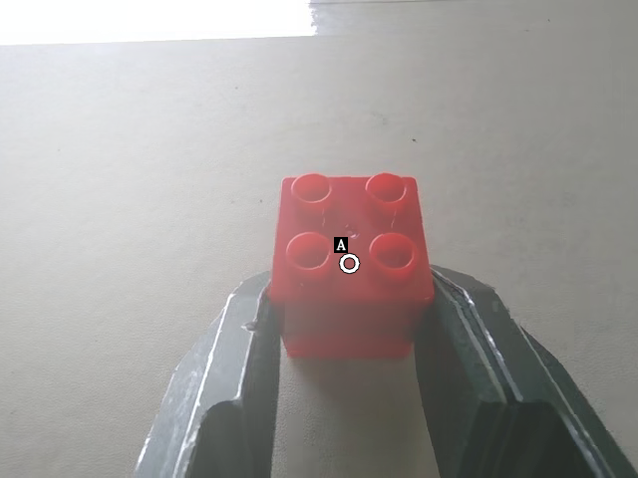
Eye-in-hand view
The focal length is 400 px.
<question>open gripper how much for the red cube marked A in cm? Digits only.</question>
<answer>3.1</answer>
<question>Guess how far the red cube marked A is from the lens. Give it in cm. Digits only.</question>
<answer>7.8</answer>
